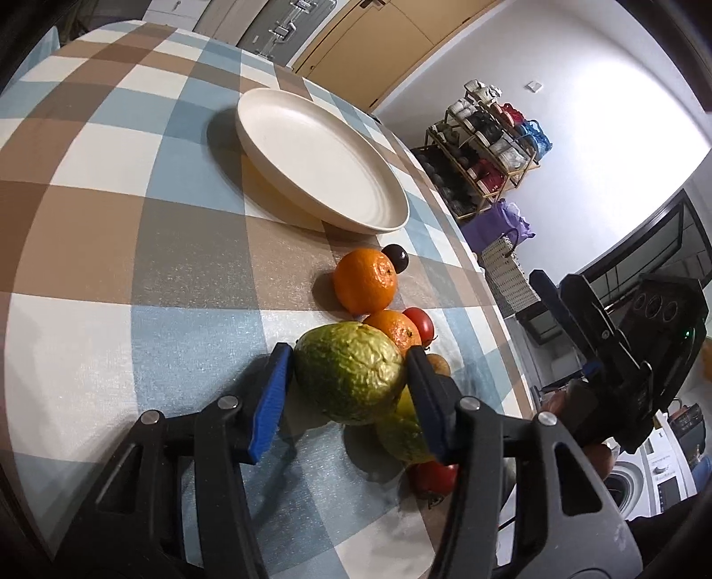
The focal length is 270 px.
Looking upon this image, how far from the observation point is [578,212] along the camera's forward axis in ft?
4.553

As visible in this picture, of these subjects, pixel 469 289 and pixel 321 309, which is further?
pixel 469 289

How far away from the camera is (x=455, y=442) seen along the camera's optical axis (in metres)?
0.063

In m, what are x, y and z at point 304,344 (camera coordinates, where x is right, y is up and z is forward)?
(-0.019, -0.027, 0.112)

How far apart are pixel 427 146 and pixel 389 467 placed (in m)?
2.293

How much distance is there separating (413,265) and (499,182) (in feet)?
5.682

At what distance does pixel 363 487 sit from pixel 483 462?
0.104 metres

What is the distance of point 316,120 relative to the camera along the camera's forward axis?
273 millimetres

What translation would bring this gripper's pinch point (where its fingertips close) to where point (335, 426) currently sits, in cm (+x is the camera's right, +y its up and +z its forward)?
(-0.7, -4.5, 0.3)

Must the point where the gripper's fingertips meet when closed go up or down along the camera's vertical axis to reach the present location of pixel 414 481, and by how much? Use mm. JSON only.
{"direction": "down", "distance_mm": 100}

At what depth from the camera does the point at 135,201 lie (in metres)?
0.112

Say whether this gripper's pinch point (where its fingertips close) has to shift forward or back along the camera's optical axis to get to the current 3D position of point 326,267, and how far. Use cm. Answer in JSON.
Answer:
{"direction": "forward", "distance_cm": 6.4}

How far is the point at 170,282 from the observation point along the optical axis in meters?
0.111

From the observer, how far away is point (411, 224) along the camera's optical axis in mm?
338

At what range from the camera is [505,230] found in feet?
4.616

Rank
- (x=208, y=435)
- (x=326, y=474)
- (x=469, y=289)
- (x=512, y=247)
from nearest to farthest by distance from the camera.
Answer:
(x=208, y=435) < (x=326, y=474) < (x=469, y=289) < (x=512, y=247)

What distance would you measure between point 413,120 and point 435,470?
287.6 cm

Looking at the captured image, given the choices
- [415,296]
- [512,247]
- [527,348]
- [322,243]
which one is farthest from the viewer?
[527,348]

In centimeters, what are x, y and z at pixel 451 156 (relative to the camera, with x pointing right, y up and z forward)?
(74.3, 89.1, 175.0)

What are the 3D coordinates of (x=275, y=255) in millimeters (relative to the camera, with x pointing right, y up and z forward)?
(-45, 15, 166)

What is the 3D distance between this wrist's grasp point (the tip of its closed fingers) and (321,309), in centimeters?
4.7

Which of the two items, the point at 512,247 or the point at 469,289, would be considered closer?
the point at 469,289

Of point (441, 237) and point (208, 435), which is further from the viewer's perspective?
point (441, 237)

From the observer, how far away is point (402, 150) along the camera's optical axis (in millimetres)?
540

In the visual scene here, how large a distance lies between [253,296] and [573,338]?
259 millimetres

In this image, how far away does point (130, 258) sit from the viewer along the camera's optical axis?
100 millimetres

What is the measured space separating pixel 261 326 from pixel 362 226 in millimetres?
113
